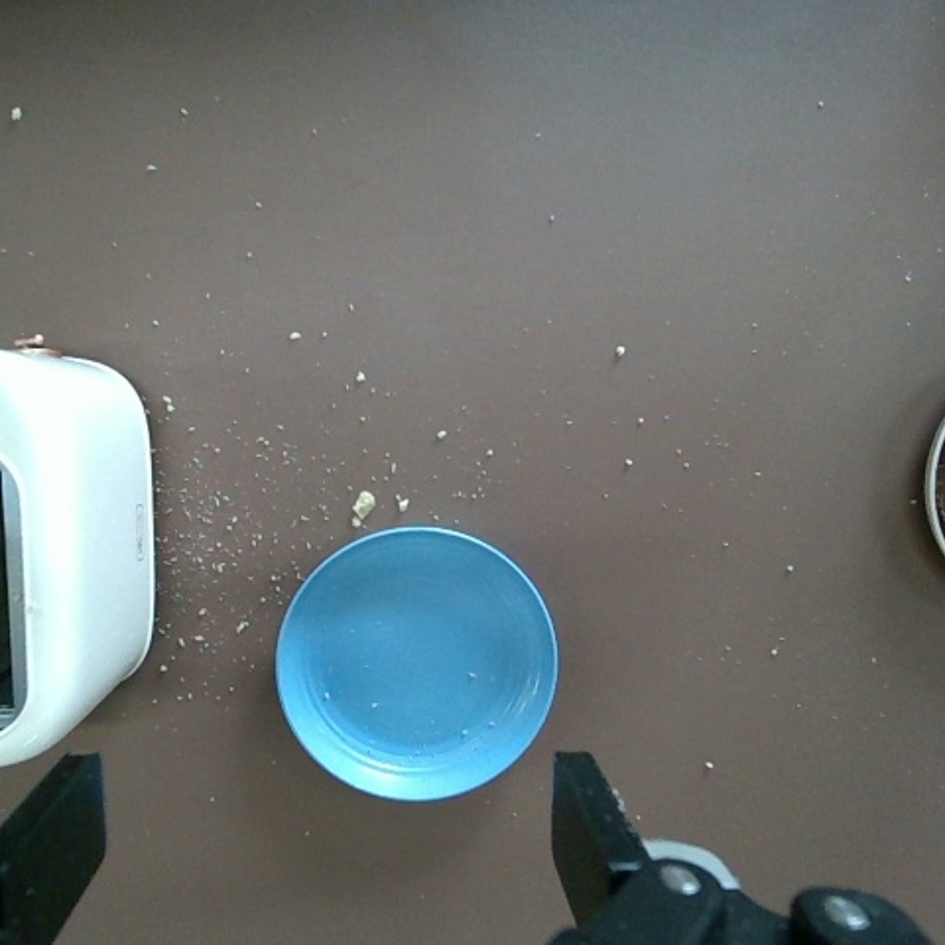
**Question:** For the toaster to come early in a sideways sweep across the picture, which side should the sweep start on, left or right?
**Answer:** left

**Question:** Suppose the toaster moved straight down the image without any sideways drift. Would it end up in the left half of the frame?
**Answer:** yes

